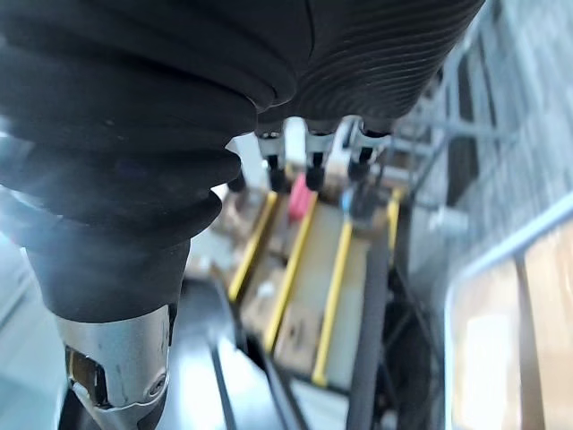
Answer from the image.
The image puts pixel [559, 306] at a depth of twenty-one centimetres.
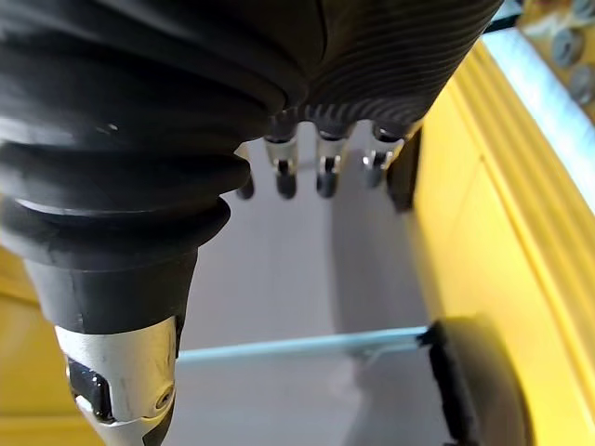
The image puts pixel [429, 104] at a depth of nine centimetres.
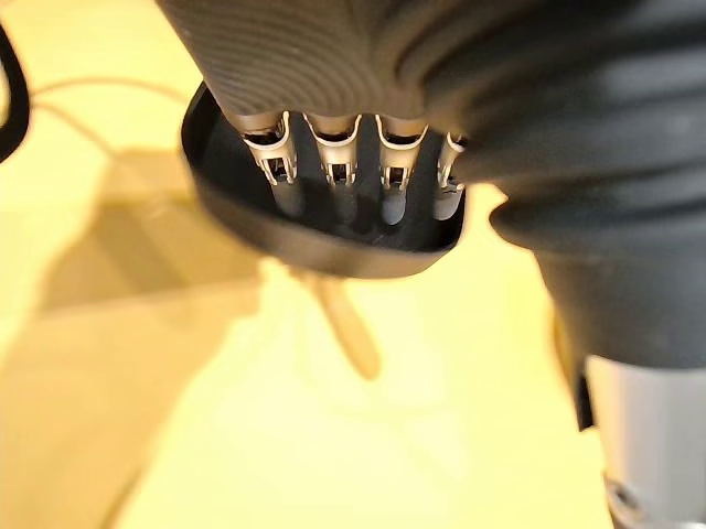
The image puts pixel [286, 122] at a depth of twelve centimetres.
